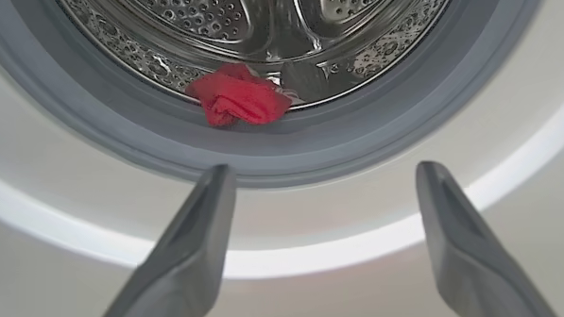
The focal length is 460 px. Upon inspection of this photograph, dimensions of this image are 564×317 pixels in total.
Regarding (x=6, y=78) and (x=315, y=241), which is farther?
(x=315, y=241)

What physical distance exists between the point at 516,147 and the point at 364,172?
0.106 m

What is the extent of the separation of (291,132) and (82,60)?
134 mm

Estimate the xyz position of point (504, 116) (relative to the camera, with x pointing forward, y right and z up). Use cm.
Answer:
(29.2, 14.6, 2.7)

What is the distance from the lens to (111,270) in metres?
0.344

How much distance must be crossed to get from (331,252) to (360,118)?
111 mm

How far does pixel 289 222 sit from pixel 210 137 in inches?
3.57

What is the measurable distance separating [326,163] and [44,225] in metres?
0.188

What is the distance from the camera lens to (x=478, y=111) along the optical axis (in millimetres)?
290

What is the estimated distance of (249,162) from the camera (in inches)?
11.97

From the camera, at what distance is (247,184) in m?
0.320

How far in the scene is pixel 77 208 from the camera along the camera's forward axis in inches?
12.62

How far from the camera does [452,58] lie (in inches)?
10.60

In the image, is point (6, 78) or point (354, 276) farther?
point (354, 276)

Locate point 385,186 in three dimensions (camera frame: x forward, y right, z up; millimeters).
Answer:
(329, 75, -20)

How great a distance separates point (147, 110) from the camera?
29.0cm

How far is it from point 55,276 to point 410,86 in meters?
0.282

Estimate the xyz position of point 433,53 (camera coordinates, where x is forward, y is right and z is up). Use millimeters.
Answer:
(287, 97, 68)

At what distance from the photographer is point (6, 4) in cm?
23.6

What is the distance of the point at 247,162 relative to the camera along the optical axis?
0.304 m

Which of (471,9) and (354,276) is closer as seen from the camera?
(471,9)
